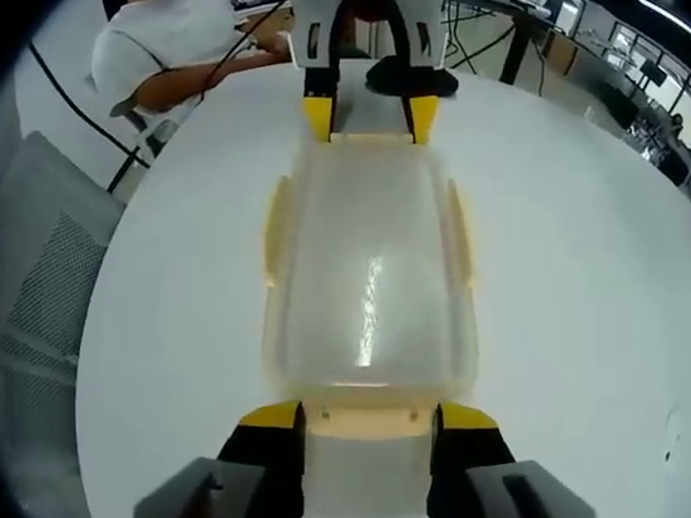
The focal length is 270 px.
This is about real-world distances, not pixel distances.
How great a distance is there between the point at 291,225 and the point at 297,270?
2.9 centimetres

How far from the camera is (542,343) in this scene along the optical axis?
0.409ft

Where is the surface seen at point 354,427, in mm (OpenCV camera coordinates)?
(3, 76, 103)

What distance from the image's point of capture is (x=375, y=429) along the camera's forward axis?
102 mm

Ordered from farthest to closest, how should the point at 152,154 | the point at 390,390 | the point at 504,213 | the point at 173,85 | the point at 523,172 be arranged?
the point at 152,154 > the point at 173,85 > the point at 523,172 > the point at 504,213 > the point at 390,390

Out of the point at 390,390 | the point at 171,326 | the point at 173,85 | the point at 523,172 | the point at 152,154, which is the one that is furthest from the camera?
the point at 152,154

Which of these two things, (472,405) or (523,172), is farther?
(523,172)

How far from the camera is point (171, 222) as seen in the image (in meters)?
0.18

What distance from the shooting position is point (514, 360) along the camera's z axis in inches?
4.82

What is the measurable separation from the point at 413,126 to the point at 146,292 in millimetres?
235

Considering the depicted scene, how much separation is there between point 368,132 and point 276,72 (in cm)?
21.4

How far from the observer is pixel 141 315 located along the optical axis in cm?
14.7

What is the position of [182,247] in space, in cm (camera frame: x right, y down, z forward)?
(-12.1, -1.0, 17.0)

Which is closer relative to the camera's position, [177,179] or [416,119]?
[416,119]

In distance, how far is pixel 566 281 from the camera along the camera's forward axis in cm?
14.1

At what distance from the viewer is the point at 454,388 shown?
0.371 ft

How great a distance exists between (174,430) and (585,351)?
10.84 inches

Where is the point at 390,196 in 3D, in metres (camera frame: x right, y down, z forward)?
(0.029, -0.041, 0.165)

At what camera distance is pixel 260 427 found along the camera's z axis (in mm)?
79

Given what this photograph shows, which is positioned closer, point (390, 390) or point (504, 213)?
point (390, 390)

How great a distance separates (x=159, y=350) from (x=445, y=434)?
17.1cm

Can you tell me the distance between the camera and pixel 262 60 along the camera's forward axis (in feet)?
1.70

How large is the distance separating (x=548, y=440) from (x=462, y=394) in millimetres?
76
